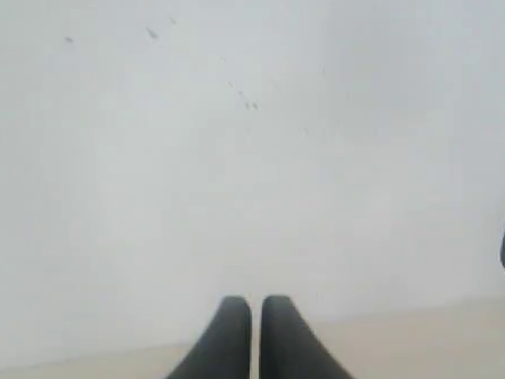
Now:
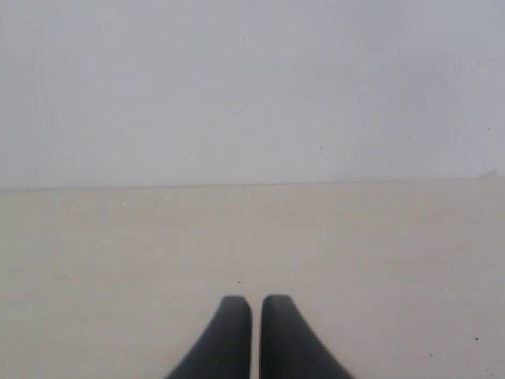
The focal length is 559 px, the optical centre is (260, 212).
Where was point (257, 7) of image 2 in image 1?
[249, 192]
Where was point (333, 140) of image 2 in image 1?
[326, 285]
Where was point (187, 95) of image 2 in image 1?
[198, 264]
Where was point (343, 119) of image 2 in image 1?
[332, 267]
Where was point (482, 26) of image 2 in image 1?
[437, 185]
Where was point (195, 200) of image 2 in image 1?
hidden
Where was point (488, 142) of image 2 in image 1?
[459, 271]
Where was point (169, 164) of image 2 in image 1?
[187, 320]
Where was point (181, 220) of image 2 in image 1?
hidden
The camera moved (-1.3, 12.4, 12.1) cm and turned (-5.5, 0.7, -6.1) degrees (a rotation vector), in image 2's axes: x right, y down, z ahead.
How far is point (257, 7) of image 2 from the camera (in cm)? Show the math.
In image 1: (249, 192)
Lens distortion: small
With the camera's turn undone = (249, 192) rotated by (5.5, -0.7, 6.1) degrees = (247, 137)
Parallax in y = 137 − 7 = 130 px
Pixels from centre = 137 − 212 = -75 px
Depth = (focal length × move down − pixels from centre × move ahead) ÷ parallax = (559 × 12.4 − (-75) × 12.1) ÷ 130 = (6931.6 − (-907.5)) ÷ 130 = 7839.1 ÷ 130 = 60.3 cm
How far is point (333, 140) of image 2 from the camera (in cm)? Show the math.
In image 1: (326, 285)
Lens distortion: small
With the camera's turn undone = (326, 285) rotated by (5.5, -0.7, 6.1) degrees = (313, 237)
Parallax in y = 237 − 140 = 97 px
Pixels from centre = 237 − 212 = 25 px
Depth = (focal length × move down − pixels from centre × move ahead) ÷ parallax = (559 × 12.4 − 25 × 12.1) ÷ 97 = (6931.6 − 302.5) ÷ 97 = 6629.1 ÷ 97 = 68.3 cm
